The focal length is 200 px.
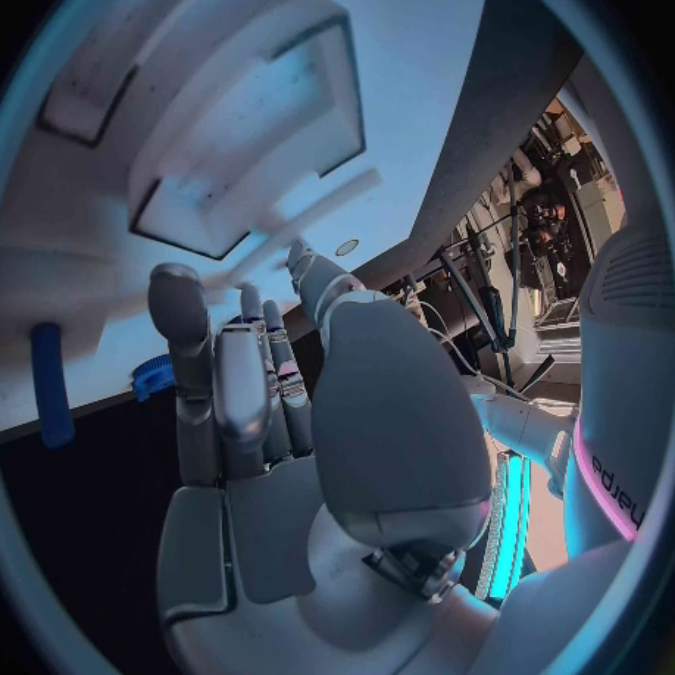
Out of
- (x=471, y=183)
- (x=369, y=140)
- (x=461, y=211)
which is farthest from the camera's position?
(x=461, y=211)

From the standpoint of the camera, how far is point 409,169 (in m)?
0.111

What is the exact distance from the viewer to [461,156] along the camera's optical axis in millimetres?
120

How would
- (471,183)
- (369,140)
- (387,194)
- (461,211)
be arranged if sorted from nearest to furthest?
(369,140) < (387,194) < (471,183) < (461,211)

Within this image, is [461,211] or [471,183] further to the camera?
[461,211]

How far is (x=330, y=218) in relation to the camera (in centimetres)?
11.8

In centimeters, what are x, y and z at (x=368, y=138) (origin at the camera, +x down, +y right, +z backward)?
(-7.5, 1.5, -7.5)

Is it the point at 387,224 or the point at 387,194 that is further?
the point at 387,224

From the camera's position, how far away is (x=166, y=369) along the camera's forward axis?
16.3 centimetres

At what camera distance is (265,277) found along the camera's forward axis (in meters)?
0.142

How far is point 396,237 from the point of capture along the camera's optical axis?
227 millimetres

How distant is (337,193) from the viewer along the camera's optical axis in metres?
0.101

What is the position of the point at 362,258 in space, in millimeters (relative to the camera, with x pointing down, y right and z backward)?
(-76, 30, -229)

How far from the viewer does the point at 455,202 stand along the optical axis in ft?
0.694

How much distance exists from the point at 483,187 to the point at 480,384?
0.347 m

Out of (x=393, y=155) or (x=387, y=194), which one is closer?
(x=393, y=155)

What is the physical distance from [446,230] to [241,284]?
35.5 centimetres

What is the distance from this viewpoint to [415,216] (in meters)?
0.197

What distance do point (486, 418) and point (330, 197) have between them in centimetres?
49.6

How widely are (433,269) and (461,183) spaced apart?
120.7 cm

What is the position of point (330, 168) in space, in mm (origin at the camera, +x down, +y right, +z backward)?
(-49, -2, -62)

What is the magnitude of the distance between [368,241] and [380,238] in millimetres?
19

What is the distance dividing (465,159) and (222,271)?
206 millimetres
